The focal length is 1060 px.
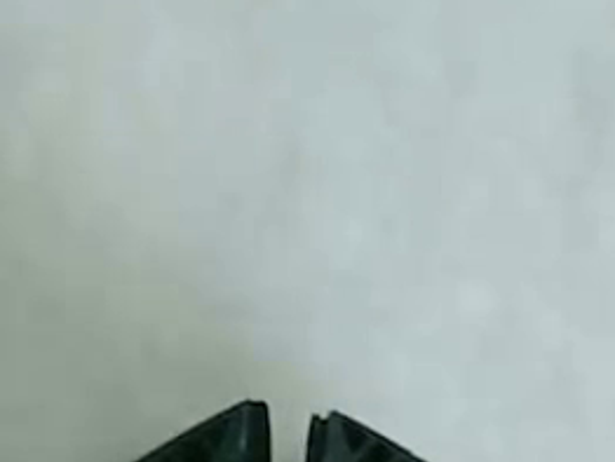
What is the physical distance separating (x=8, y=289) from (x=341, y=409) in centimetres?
4.5

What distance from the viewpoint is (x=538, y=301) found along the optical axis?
5.35 inches

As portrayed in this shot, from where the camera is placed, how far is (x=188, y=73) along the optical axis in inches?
5.51

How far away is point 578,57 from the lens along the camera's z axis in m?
0.14

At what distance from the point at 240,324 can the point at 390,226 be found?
2.3cm

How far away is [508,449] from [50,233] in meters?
0.06

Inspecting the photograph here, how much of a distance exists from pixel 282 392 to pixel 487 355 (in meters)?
0.03

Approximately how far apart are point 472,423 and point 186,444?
0.04 m

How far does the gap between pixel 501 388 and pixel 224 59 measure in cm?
5.6

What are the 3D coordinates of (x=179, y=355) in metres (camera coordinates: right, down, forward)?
(-0.016, 0.016, 0.135)

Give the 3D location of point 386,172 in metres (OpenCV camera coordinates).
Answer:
(0.010, -0.008, 0.138)

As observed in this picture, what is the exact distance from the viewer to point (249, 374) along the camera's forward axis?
13.5cm

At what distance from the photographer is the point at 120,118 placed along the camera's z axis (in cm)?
13.9

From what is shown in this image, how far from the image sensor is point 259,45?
140 mm

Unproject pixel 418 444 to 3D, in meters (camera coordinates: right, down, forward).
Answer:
(0.014, 0.027, 0.133)

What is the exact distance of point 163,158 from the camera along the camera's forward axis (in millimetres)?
138

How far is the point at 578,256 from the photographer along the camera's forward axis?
13.6 cm

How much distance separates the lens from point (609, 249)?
13.7cm
